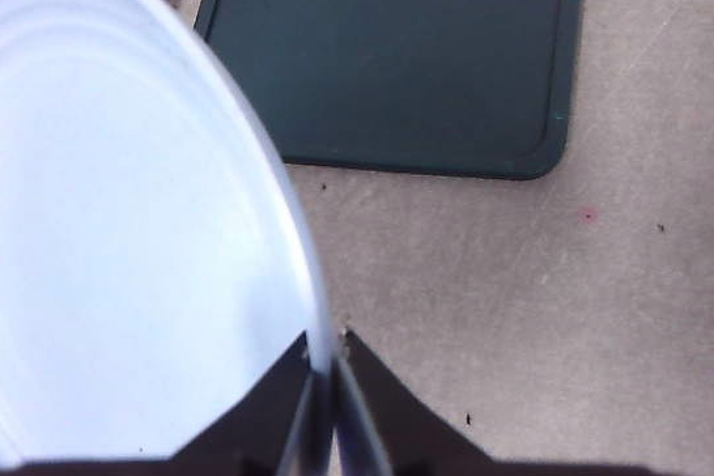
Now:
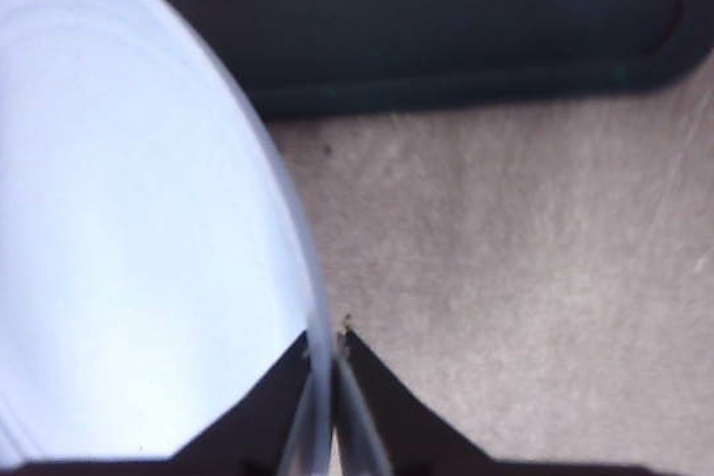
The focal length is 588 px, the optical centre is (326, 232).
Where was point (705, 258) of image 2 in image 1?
[547, 275]
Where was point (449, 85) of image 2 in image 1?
[409, 157]
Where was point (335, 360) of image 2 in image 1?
on the gripper
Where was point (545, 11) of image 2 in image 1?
[470, 126]
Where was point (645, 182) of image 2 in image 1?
[517, 228]
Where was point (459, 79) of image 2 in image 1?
[416, 154]
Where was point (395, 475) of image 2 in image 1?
on the gripper
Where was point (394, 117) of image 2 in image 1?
[371, 172]
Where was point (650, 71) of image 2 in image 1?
[524, 166]
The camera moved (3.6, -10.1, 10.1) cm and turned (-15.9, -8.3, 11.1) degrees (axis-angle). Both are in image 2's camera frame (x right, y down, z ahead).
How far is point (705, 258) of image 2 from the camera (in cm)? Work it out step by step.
In image 1: (547, 275)
Lens distortion: small
Without the rotation = (547, 275) rotated by (15.9, 8.3, -11.1) degrees = (647, 51)
Shift in y = 51 − 258 = -207 px
Pixels from centre = 51 − 232 = -181 px
Depth = (focal length × move down − pixels from centre × move ahead) ÷ shift = (588 × (-10.1) − (-181) × 10.1) ÷ (-207) = (-5938.8 − (-1828.1)) ÷ (-207) = -4110.7 ÷ (-207) = 19.9 cm
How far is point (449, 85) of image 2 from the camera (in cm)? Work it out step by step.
In image 1: (409, 157)
Lens distortion: small
Without the rotation = (409, 157) rotated by (15.9, 8.3, -11.1) degrees = (474, -50)
Shift in y = -50 − 85 = -135 px
Pixels from centre = -50 − 232 = -282 px
Depth = (focal length × move down − pixels from centre × move ahead) ÷ shift = (588 × (-10.1) − (-282) × 10.1) ÷ (-135) = (-5938.8 − (-2848.2)) ÷ (-135) = -3090.6 ÷ (-135) = 22.9 cm
